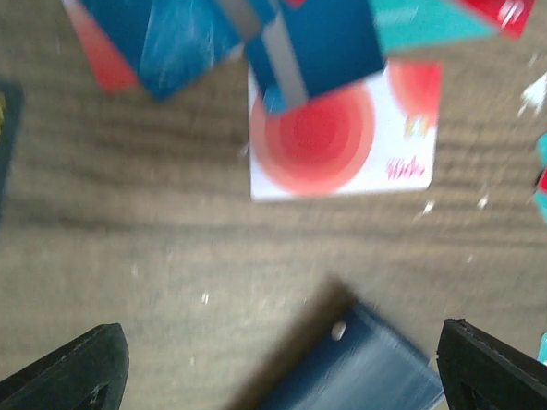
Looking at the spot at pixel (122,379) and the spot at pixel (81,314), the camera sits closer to the spot at pixel (122,379).
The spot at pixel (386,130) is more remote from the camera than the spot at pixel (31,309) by 23 mm.
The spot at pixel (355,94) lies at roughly 148 mm from the camera.
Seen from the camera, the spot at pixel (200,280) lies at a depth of 149 mm.
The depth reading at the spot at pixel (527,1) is 160 mm.
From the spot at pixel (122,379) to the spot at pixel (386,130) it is 133 mm.
